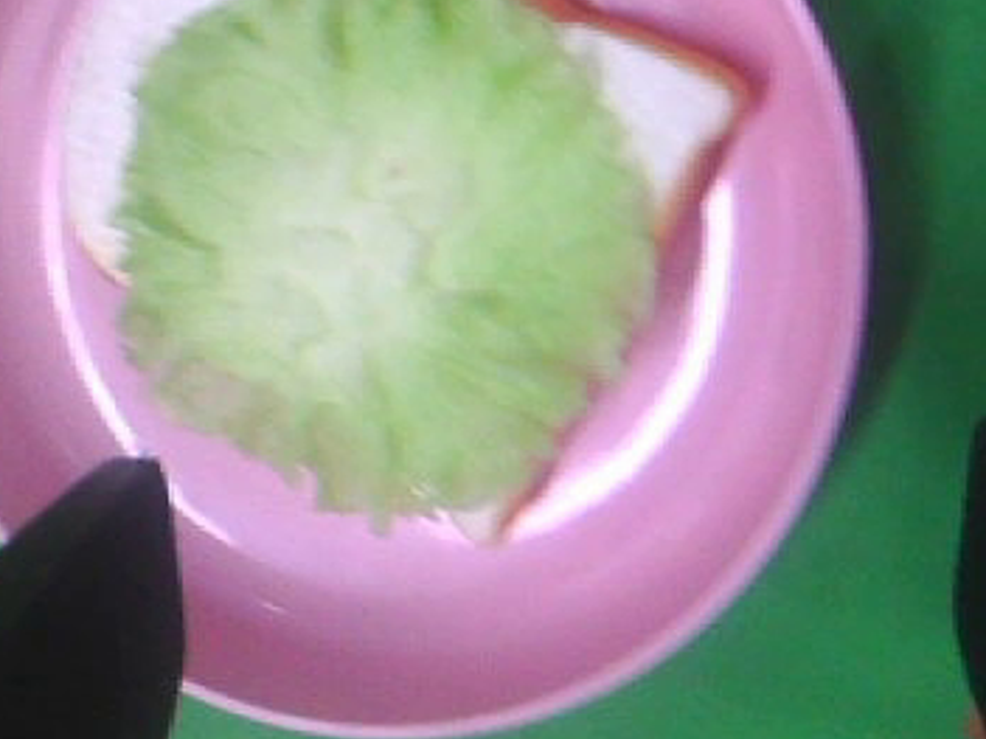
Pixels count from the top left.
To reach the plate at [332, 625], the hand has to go left.
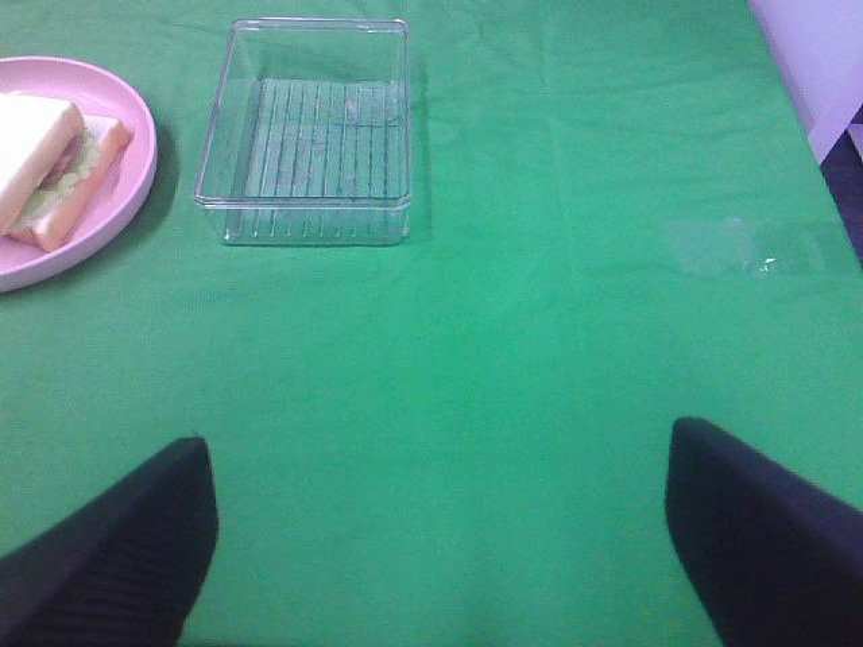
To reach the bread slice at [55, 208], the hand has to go left.
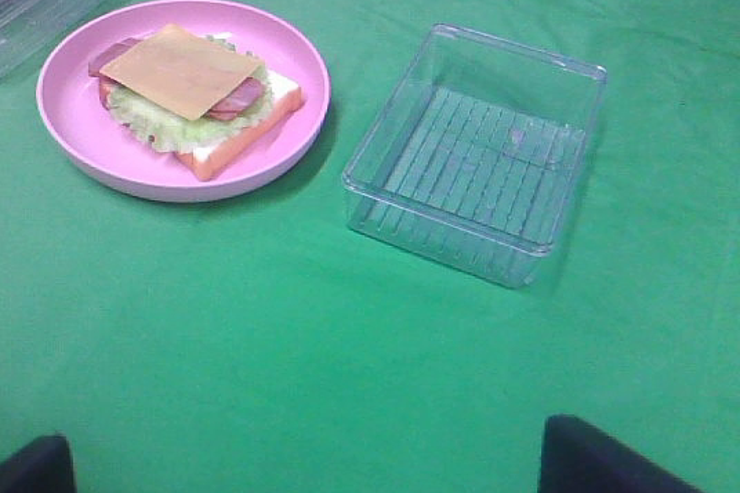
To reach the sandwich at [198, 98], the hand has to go left.
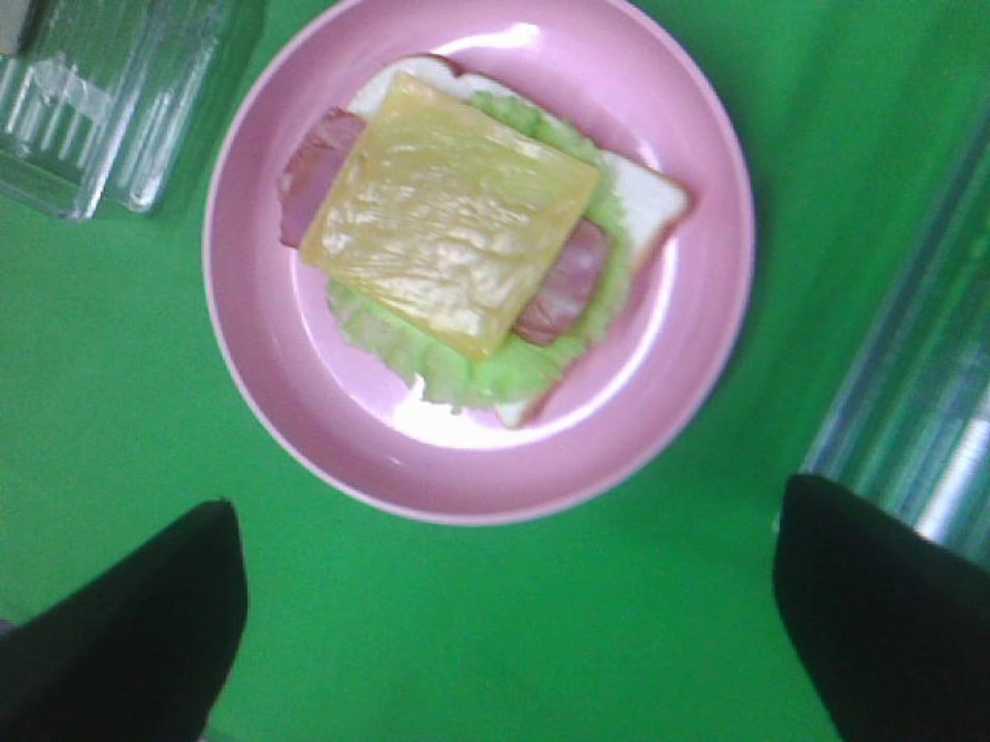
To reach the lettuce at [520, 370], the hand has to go right.
